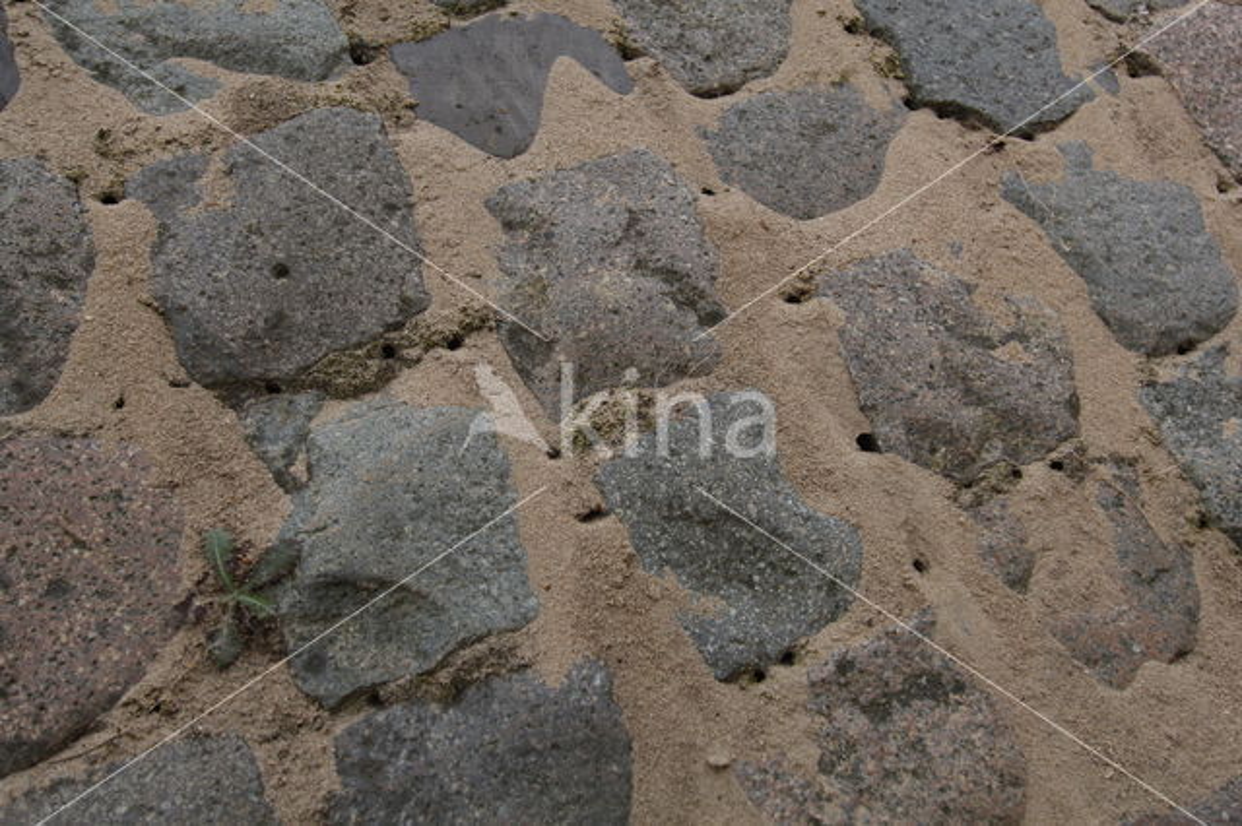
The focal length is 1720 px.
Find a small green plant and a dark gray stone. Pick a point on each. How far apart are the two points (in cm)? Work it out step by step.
Small green plant: at (243, 592), depth ≈ 81.4 cm
Dark gray stone: at (391, 538), depth ≈ 82.3 cm
Gap across the image ≈ 7.3 cm
Depth gap = 82.3 - 81.4 = 0.9 cm
Straight-line distance = sqrt(gap across the image^2 + depth gap^2) = sqrt(7.3^2 + 0.9^2) = 7.4 cm
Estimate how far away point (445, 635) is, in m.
0.81
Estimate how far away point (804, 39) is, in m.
1.03
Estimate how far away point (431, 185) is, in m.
0.93
